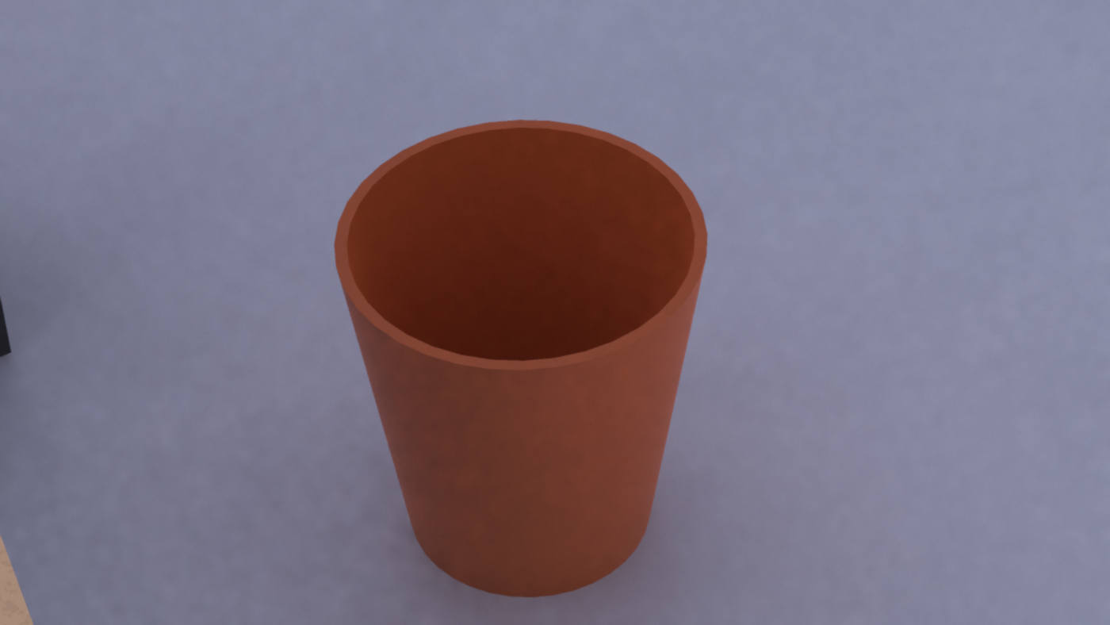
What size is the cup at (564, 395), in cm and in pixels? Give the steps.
Physical size ≈ 11.6 cm
Edges: (485, 123), (615, 569)
Size in the image = √((615 - 485)² + (569 - 123)²) = 465 px
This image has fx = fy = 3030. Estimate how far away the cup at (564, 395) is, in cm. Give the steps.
Distance = focal length × physical size / size in the image = 3030 × 11.6 / 465 = 75.6 cm
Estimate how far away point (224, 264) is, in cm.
85.0
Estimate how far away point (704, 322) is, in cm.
82.9
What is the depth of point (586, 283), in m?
0.77
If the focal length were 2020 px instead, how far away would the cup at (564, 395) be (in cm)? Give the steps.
Distance = focal length × physical size / size in the image = 2020 × 11.6 / 465 = 50.4 cm
